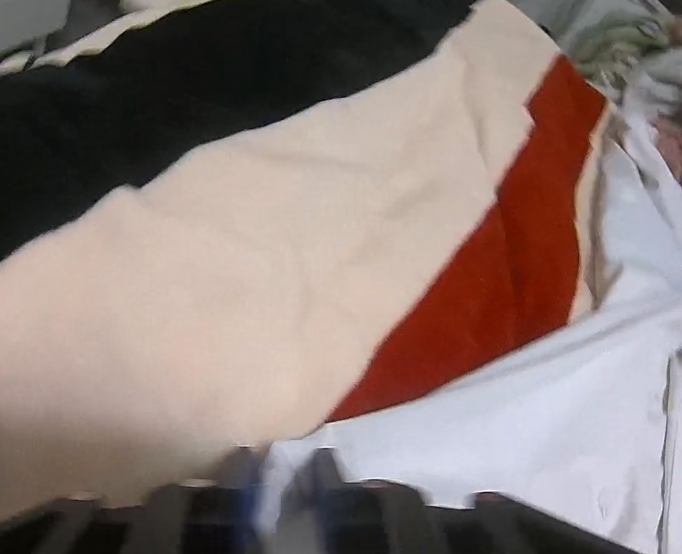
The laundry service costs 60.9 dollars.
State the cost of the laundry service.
60.9 dollars
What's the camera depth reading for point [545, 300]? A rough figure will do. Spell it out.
Twenty-nine centimetres.
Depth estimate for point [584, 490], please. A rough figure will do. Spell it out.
Twenty-one centimetres.
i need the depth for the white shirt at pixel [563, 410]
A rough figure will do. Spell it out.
Twenty-three centimetres.
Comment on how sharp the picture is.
The picture is rather soft and grainy, with little fine detail.
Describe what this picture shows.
A close view of a spread-out cloth with black, cream and rust-red bands beside a white garment, with dark gripper jaws at the bottom edge.
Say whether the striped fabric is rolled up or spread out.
It is spread out, with some wrinkles.
